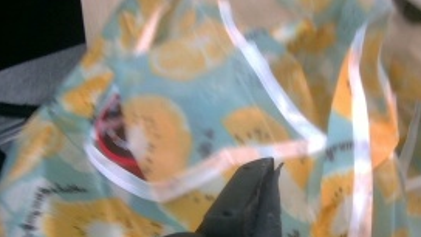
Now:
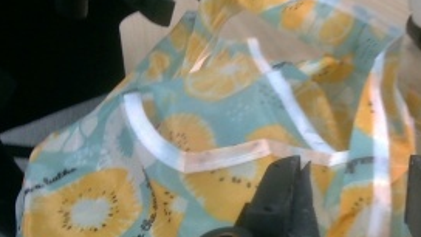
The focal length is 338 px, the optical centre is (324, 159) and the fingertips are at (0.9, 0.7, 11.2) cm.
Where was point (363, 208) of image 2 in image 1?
[343, 199]
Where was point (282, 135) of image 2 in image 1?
[262, 117]
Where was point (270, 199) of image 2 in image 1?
[230, 203]
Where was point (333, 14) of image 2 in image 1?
out of view
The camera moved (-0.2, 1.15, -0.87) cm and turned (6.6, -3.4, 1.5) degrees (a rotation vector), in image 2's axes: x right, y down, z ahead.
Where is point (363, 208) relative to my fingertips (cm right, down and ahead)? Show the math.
In image 1: (343, 199)
Lens distortion: small
With the camera's turn undone = (343, 199) rotated by (-6.6, 3.4, -1.5) degrees = (365, 239)
Parallax in y = 239 - 208 = 31 px
Pixels from centre = 239 - 159 = 80 px
Depth = (focal length * move down - pixels from centre * move ahead) / parallax = (338 * 1.15 - 80 * (-0.87)) / 31 = (388.7 - (-69.6)) / 31 = 458.3 / 31 = 14.8 cm
Right of the camera = (x - centre x) * depth / focal length = (363 - 324) * 14.8 / 338 = 1.7 cm
Down from the camera = (y - centre y) * depth / focal length = (208 - 159) * 14.8 / 338 = 2.1 cm
Offset = (right, down, depth) - fingertips = (1.7, 2.1, 14.8) - (0.9, 0.7, 11.2) = (0.8, 1.4, 3.6) cm
Between the fingers? no
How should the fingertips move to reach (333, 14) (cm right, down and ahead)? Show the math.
In image 1: out of view, so can't triangulate
Depth by eye: about 21.3 cm
Right of the camera = (x - centre x) * depth / focal length = (333 - 324) * 21.3 / 338 = 0.6 cm
Down from the camera = (y - centre y) * depth / focal length = (14 - 159) * 21.3 / 338 = -9.1 cm
Offset = (right, down, depth) - fingertips = (0.6, -9.1, 21.3) - (0.9, 0.7, 11.2) = (-0.3, -9.8, 10.1) cm
Between the fingers? no
